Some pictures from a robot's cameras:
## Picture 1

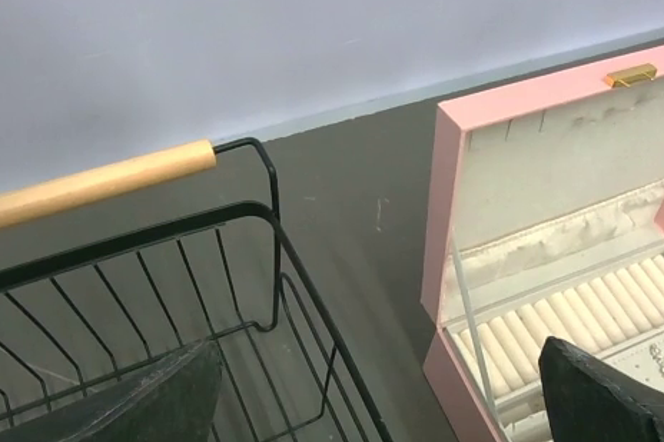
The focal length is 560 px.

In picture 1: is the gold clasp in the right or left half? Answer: right
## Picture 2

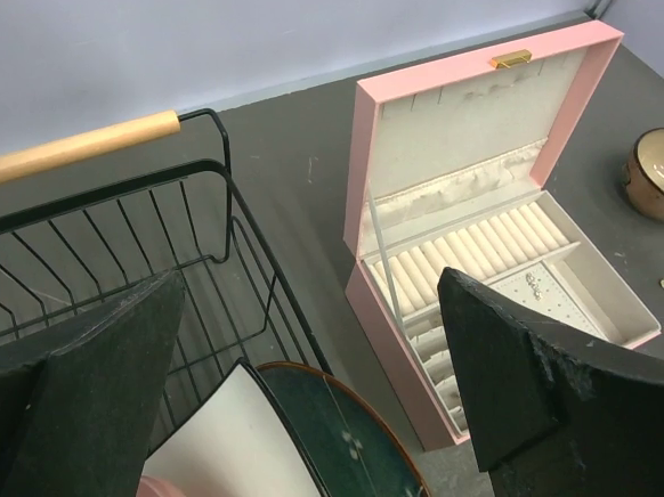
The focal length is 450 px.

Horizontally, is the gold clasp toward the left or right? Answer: right
